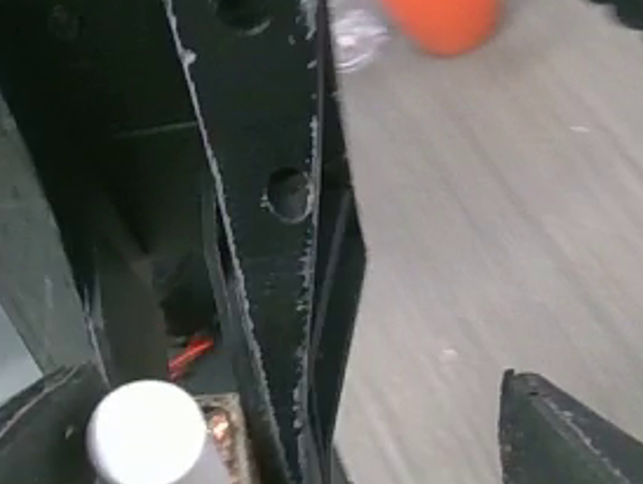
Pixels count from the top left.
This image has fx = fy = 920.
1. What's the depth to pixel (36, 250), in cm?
15.1
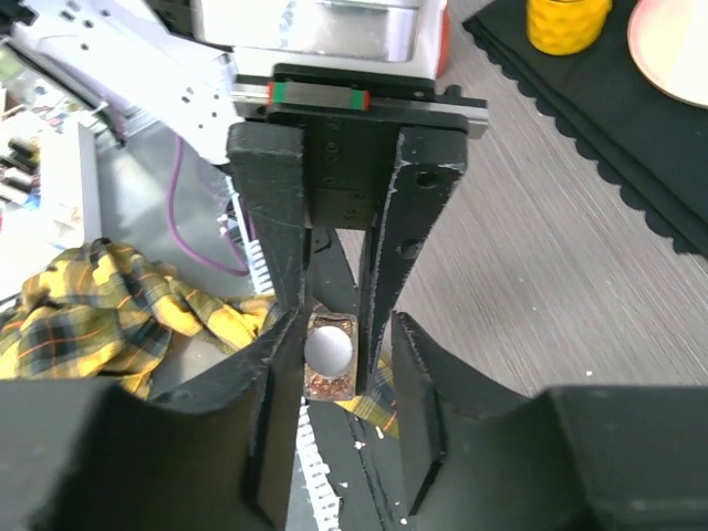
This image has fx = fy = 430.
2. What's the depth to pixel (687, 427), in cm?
3.2
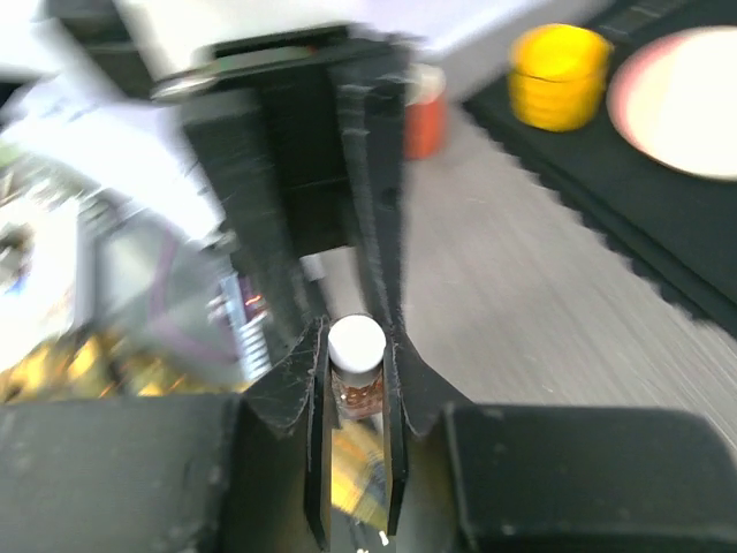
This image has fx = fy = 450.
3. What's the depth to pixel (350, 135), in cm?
13.4
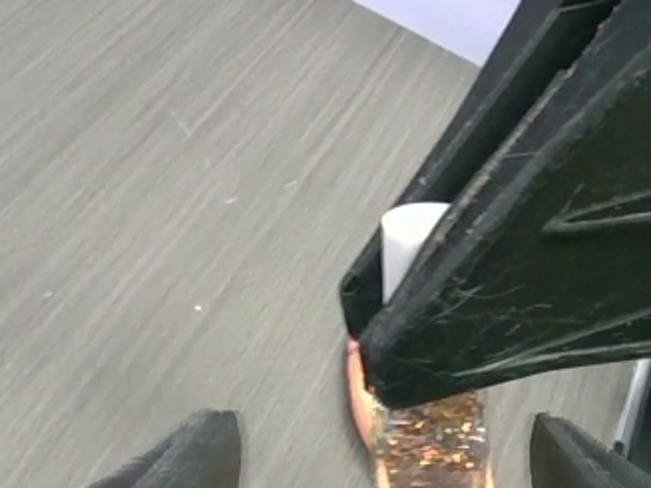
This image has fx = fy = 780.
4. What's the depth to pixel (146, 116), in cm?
60.9
